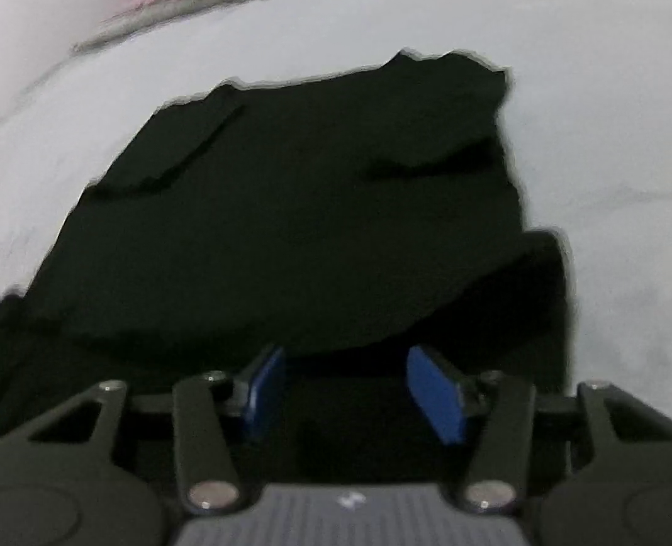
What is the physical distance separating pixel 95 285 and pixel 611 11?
65.6 centimetres

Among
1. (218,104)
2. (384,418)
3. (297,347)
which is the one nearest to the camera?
(384,418)

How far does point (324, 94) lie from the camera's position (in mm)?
424

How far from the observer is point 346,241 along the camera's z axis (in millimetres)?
271

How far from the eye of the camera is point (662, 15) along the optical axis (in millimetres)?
432

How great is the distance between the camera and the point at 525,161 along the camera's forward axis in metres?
0.288

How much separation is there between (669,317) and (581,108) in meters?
0.210

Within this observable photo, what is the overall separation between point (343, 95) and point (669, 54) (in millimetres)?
351

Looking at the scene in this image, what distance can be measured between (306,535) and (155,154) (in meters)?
0.425

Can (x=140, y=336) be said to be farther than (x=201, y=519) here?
Yes

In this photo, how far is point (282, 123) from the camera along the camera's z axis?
403mm

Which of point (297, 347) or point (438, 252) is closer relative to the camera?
point (297, 347)

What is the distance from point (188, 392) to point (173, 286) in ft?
0.672

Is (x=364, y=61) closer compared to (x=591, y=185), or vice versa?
(x=591, y=185)

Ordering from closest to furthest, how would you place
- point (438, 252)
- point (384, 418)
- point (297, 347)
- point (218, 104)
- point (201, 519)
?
point (201, 519) → point (384, 418) → point (297, 347) → point (438, 252) → point (218, 104)

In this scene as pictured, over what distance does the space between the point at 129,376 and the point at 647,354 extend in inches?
9.77

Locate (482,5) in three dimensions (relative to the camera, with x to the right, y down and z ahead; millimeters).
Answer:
(205, -374, 557)

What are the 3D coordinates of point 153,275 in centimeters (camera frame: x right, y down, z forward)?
(-12.1, 0.3, 29.4)

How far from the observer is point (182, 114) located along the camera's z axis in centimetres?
47.4

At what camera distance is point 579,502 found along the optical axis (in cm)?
5.1

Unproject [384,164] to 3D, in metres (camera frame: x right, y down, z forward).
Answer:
(0.033, -0.073, 0.308)

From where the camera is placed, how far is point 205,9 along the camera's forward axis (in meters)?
1.032

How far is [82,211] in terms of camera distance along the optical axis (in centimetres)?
38.8
